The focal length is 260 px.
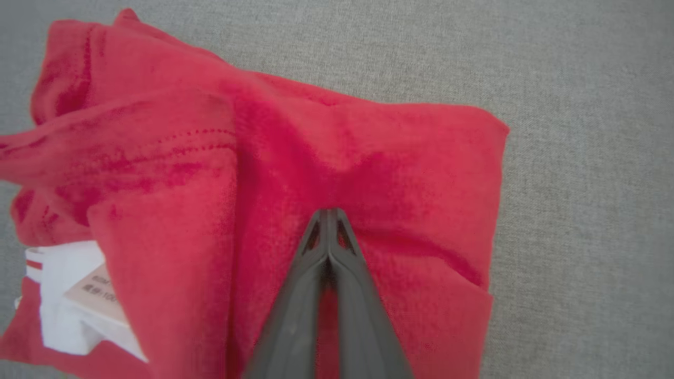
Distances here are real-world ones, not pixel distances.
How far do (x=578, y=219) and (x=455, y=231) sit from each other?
0.071 meters

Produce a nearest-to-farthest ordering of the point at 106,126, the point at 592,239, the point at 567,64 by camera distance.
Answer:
the point at 106,126, the point at 592,239, the point at 567,64

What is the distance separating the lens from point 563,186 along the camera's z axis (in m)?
0.125

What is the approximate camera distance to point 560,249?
119 millimetres

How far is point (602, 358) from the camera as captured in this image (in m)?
0.109

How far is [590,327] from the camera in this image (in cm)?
11.2

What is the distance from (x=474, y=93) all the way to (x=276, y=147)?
110 millimetres

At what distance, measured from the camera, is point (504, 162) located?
12.9cm

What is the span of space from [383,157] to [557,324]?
0.109 meters

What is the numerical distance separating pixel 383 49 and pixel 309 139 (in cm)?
8.3

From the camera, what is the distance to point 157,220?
94mm

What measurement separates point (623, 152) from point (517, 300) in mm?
99

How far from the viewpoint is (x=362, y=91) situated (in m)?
0.142

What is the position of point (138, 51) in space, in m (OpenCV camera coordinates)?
(-0.096, -0.075, 0.120)

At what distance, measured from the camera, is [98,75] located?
122mm

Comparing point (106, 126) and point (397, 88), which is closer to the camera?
point (106, 126)

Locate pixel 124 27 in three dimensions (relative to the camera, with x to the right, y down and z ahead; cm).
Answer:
(-11.2, -9.5, 12.9)

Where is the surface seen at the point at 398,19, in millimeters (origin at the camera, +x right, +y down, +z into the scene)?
(37, -115, 155)

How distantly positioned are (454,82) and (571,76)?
6.8cm

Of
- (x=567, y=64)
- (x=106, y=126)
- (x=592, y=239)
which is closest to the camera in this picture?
(x=106, y=126)

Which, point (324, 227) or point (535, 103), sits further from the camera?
point (535, 103)

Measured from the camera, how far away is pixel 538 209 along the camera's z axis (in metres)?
0.123
